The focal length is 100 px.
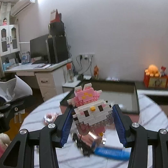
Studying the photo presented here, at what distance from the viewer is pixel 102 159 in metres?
0.187

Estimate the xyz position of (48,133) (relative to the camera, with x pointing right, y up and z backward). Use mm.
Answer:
(-28, -38, -66)

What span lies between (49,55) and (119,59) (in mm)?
944

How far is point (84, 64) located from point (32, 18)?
1466 millimetres

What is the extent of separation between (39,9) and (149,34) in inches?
75.71

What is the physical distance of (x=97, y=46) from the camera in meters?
1.295

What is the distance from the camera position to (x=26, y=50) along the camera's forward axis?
187.6cm

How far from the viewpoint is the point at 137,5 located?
0.848 meters

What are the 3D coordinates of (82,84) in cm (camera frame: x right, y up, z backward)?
(-0.7, -0.4, -52.7)

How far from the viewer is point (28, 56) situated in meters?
1.843

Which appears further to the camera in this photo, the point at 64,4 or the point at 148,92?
the point at 64,4

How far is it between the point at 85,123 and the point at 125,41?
51.61 inches

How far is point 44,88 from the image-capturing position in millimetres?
1250

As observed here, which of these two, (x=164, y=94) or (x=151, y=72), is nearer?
(x=164, y=94)

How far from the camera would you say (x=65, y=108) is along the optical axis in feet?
1.151

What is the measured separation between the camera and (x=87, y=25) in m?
1.221

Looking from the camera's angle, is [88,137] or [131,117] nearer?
[88,137]
